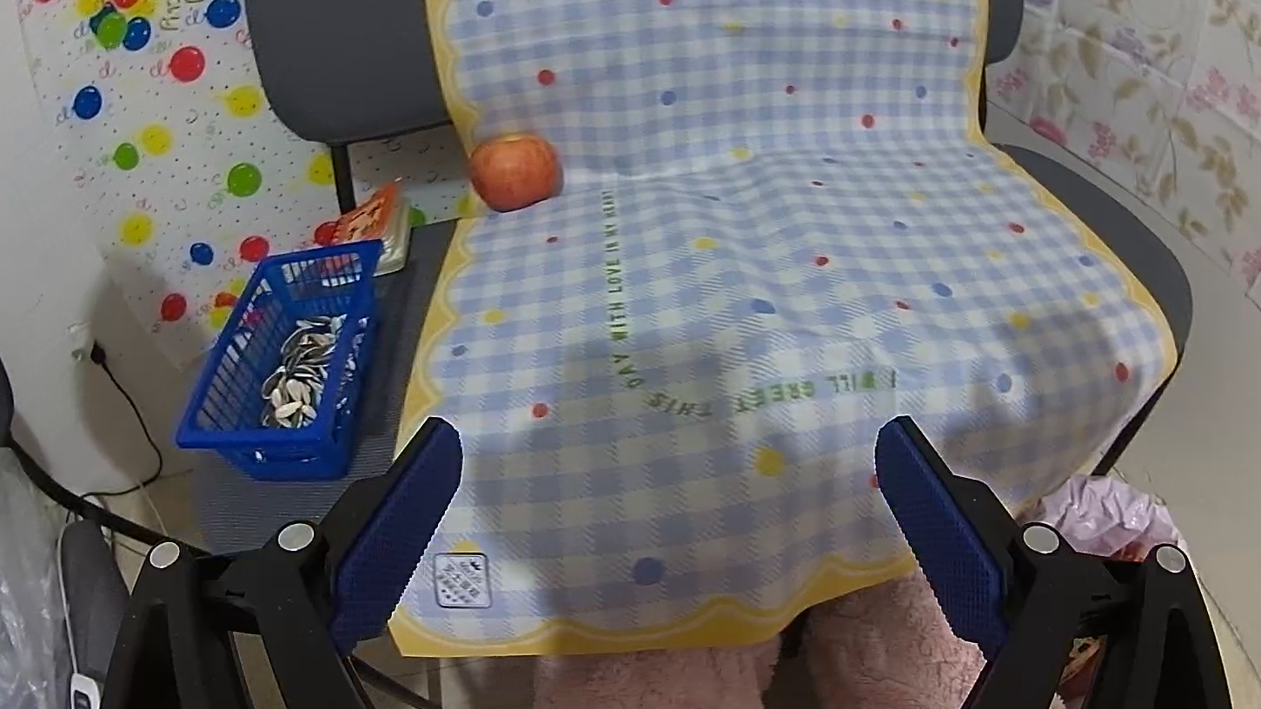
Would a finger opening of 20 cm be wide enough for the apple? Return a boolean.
true
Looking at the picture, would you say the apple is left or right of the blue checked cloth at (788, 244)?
left
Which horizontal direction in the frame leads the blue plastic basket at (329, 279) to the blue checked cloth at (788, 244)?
right
